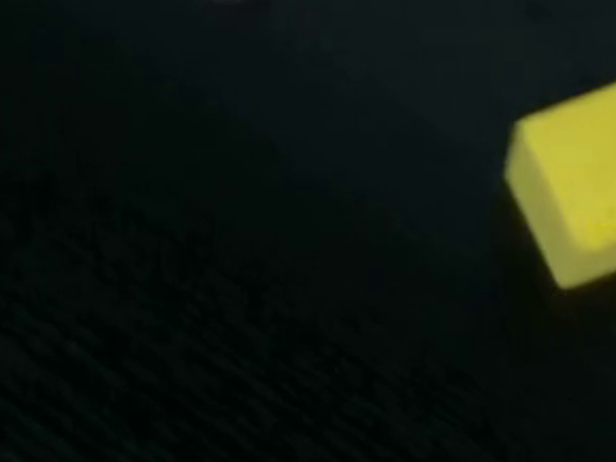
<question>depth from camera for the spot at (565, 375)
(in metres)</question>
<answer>I'd say 0.330 m.</answer>
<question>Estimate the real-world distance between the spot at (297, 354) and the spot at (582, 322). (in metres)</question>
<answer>That's roughly 0.074 m.</answer>
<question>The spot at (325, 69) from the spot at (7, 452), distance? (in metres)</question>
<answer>Roughly 0.131 m in a straight line.</answer>
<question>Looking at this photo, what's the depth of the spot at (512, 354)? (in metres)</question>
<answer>That's 0.332 m.</answer>
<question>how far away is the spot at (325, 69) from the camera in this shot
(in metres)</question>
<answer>It's 0.357 m away.</answer>
